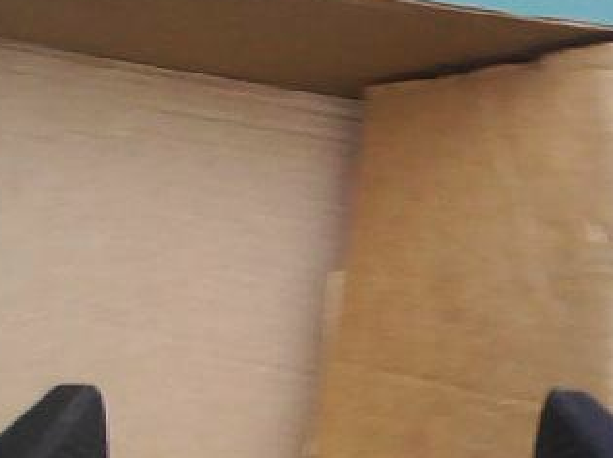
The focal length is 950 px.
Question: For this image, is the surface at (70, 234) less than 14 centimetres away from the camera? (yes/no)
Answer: no

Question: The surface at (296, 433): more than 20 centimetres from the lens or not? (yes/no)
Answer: yes

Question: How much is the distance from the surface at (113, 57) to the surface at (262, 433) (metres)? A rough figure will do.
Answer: 0.14 metres

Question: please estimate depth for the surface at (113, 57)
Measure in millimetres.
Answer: 323 millimetres

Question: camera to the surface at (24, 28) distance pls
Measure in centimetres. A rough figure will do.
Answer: 31 centimetres

